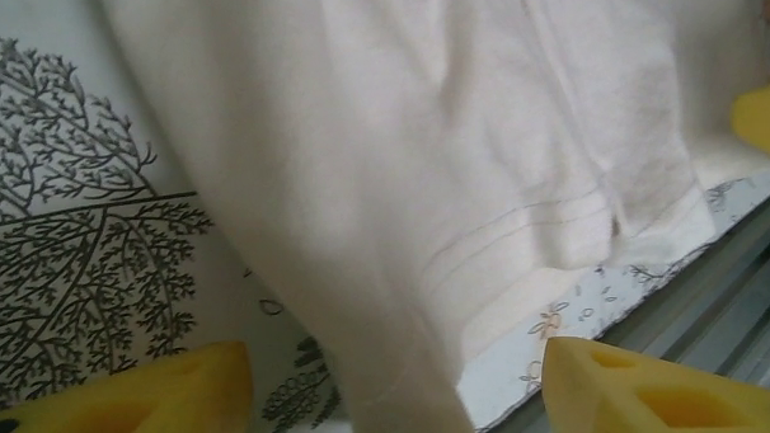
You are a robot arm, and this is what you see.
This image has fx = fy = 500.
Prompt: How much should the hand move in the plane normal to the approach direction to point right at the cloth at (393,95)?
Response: It's 0.1 centimetres to the left and 3.7 centimetres up.

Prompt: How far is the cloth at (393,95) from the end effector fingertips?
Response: I'd put it at 6.3 centimetres.

